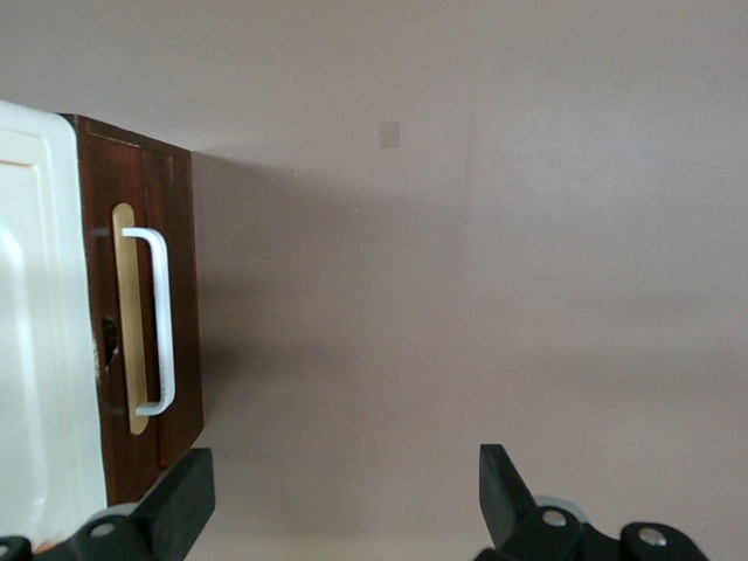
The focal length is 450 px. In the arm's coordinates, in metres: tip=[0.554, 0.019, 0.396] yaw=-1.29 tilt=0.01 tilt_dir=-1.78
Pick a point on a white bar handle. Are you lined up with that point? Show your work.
White bar handle: pixel (159, 254)
Where the gripper would land: (361, 276)
Offset right in the image ≈ -0.171 m
Offset up in the image ≈ 0.043 m
Image right, in the arm's axes = (cos(yaw), sin(yaw)) = (cos(-1.29), sin(-1.29)) = (0.277, -0.961)
Image up, in the arm's axes = (-sin(yaw), cos(yaw)) = (0.961, 0.277)
Move = offset right * image right + offset up * image up = -0.171 * (0.277, -0.961) + 0.043 * (0.961, 0.277) = (-0.006, 0.176) m
New position = tip + move = (0.554, 0.019) + (-0.006, 0.176) = (0.548, 0.195) m
Length of the move = sqrt((-0.006)^2 + 0.176^2) = 0.176 m
Lined up (within 0.02 m)? 0.176 >= 0.02, so no
